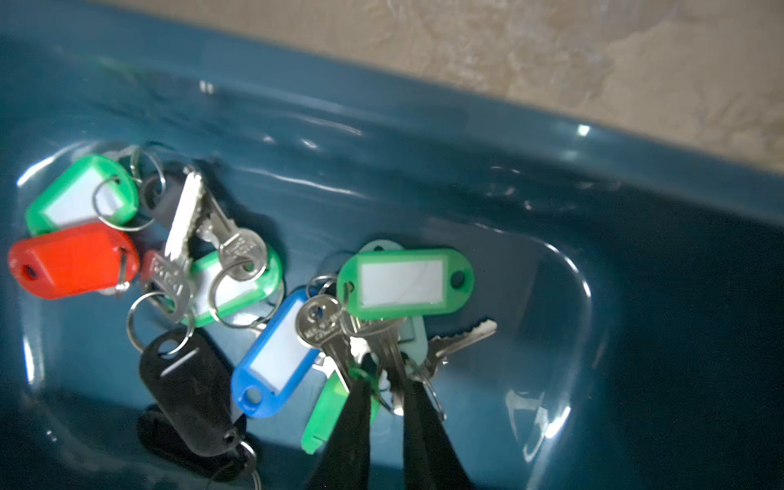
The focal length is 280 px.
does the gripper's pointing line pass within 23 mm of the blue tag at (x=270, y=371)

No

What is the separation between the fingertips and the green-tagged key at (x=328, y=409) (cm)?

Looks like 2.7 cm.

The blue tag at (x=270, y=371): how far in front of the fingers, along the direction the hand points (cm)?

Still 1.0 cm.

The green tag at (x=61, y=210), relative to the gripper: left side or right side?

Pretty sure it's left.

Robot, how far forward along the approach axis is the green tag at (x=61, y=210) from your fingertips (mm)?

29 mm ahead.

